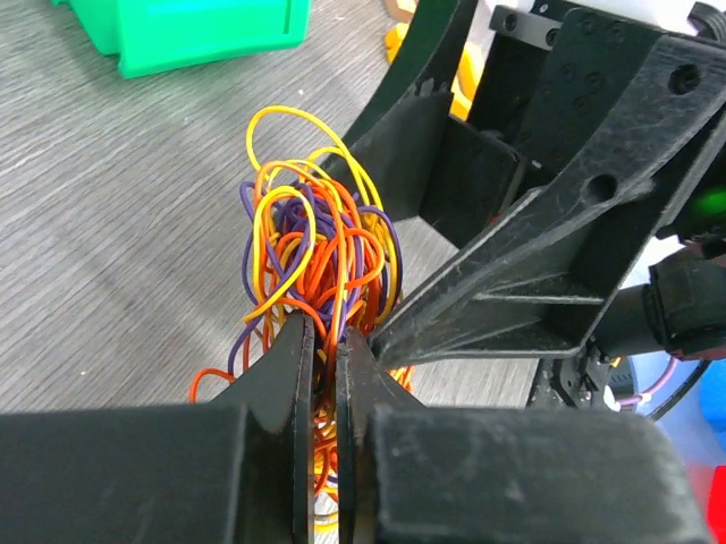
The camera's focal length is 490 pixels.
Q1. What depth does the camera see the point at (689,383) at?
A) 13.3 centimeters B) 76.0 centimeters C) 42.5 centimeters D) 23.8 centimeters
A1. C)

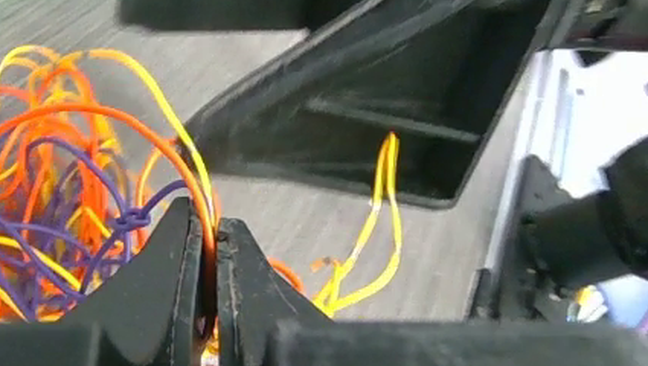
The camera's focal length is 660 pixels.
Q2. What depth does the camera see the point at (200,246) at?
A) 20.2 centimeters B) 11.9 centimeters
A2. B)

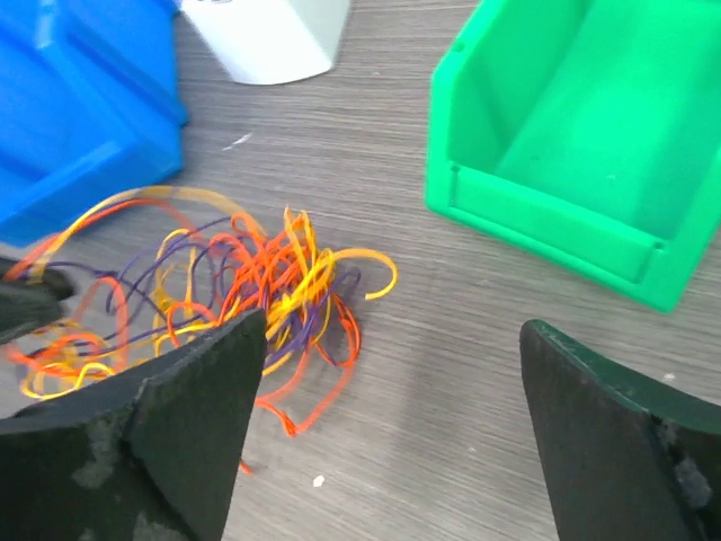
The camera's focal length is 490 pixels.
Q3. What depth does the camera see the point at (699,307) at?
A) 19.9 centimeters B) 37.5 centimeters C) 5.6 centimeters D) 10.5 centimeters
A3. A)

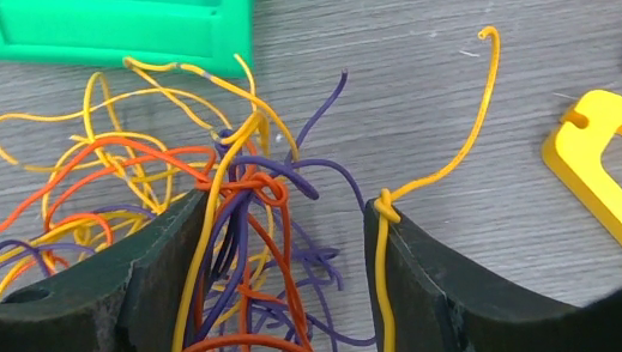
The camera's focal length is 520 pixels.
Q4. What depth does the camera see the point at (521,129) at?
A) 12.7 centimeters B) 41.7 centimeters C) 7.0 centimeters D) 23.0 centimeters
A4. D)

